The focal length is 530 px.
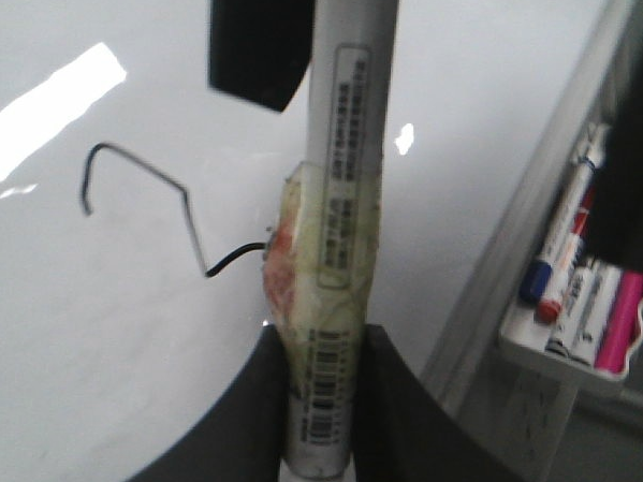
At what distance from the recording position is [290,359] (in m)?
0.099

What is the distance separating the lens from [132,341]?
0.570 feet

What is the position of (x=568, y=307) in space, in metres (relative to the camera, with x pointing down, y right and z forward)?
(0.048, 0.178, 0.386)

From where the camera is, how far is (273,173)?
21.4 centimetres

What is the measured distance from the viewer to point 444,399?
20.4cm

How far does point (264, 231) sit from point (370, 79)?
120 mm

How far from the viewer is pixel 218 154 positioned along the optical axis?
0.207 metres

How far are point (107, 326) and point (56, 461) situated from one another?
0.129 feet

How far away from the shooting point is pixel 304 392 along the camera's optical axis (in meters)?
0.103

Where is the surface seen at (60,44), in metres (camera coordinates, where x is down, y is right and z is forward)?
(-0.073, -0.097, 0.196)

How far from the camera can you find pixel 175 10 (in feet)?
0.727

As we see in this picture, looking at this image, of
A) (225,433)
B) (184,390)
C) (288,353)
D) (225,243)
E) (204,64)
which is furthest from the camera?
(204,64)

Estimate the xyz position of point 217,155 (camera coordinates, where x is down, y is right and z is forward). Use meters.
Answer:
(-0.034, -0.041, 0.207)

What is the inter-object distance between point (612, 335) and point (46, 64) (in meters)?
0.367

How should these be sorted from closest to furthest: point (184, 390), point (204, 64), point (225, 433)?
point (225, 433) → point (184, 390) → point (204, 64)

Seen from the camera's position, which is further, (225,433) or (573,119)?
(573,119)

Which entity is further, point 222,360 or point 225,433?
point 222,360

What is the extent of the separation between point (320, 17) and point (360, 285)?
0.158ft

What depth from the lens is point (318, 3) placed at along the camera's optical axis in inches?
3.54

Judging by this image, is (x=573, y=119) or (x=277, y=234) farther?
(x=573, y=119)

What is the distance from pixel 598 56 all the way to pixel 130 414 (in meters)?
0.336

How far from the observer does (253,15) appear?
0.349 feet

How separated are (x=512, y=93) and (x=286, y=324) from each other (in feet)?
0.796
